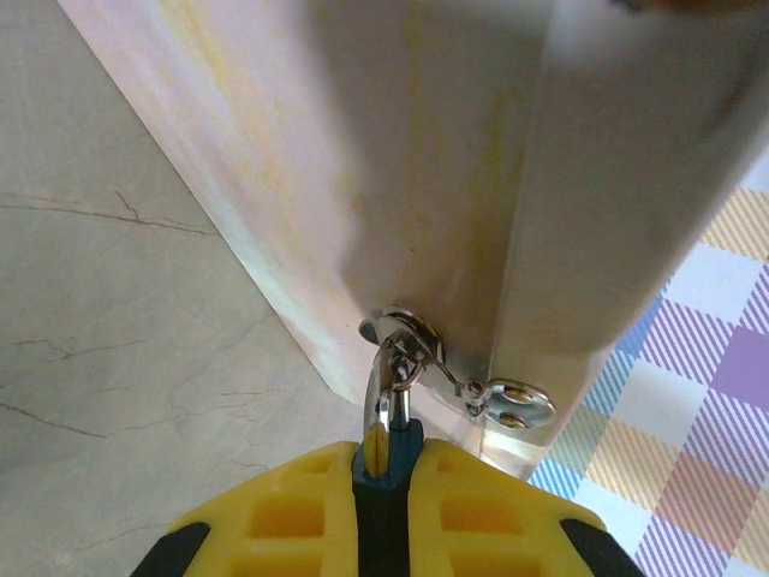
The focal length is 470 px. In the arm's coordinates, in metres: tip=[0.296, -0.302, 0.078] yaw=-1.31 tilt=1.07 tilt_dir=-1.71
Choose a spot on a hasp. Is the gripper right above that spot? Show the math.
Hasp: pixel (511, 403)
Going straight down, the gripper lands at: (171, 349)
Gap right in the picture ≈ 0.016 m
Gap up in the picture ≈ 0.016 m, ignoring height (the point only appears below the landing spot because of the viewpoint)
Picture right, in the arm's axes = (cos(yaw), sin(yaw)) = (cos(-1.31), sin(-1.31)) = (0.258, -0.966)
Picture up, in the arm's axes = (-sin(yaw), cos(yaw)) = (0.966, 0.258)
Move = gap right * picture right + gap up * picture up = 0.016 * (0.258, -0.966) + 0.016 * (0.966, 0.258) = (0.020, -0.011) m
Goal = tip + move = (0.296, -0.302) + (0.020, -0.011) = (0.316, -0.313) m
Length of the move = sqrt(0.020^2 + (-0.011)^2) = 0.023 m
Lined up (within 0.02 m)? 0.023 >= 0.02, so no
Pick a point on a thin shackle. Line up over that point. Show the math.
Thin shackle: pixel (387, 385)
Going straight down, the gripper lands at: (171, 349)
Gap right in the picture ≈ 0.006 m
Gap up in the picture ≈ 0.021 m, ignoring height (the point only appears below the landing spot because of the viewpoint)
Picture right, in the arm's axes = (cos(yaw), sin(yaw)) = (cos(-1.31), sin(-1.31)) = (0.258, -0.966)
Picture up, in the arm's axes = (-sin(yaw), cos(yaw)) = (0.966, 0.258)
Move = gap right * picture right + gap up * picture up = 0.006 * (0.258, -0.966) + 0.021 * (0.966, 0.258) = (0.022, 0.000) m
Goal = tip + move = (0.296, -0.302) + (0.022, 0.000) = (0.318, -0.302) m
Length of the move = sqrt(0.022^2 + 0.000^2) = 0.022 m
Lined up before moving (within 0.02 m)? 0.022 >= 0.02, so no
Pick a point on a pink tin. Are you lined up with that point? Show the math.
Pink tin: pixel (397, 180)
Going straight down, the gripper lands at: (171, 349)
Gap right in the picture ≈ 0.011 m
Gap up in the picture ≈ 0.058 m
Picture right, in the arm's axes = (cos(yaw), sin(yaw)) = (cos(-1.31), sin(-1.31)) = (0.258, -0.966)
Picture up, in the arm's axes = (-sin(yaw), cos(yaw)) = (0.966, 0.258)
Move = gap right * picture right + gap up * picture up = 0.011 * (0.258, -0.966) + 0.058 * (0.966, 0.258) = (0.059, 0.004) m
Goal = tip + move = (0.296, -0.302) + (0.059, 0.004) = (0.355, -0.298) m
Length of the move = sqrt(0.059^2 + 0.004^2) = 0.059 m
Lined up (within 0.02 m)? 0.059 >= 0.02, so no
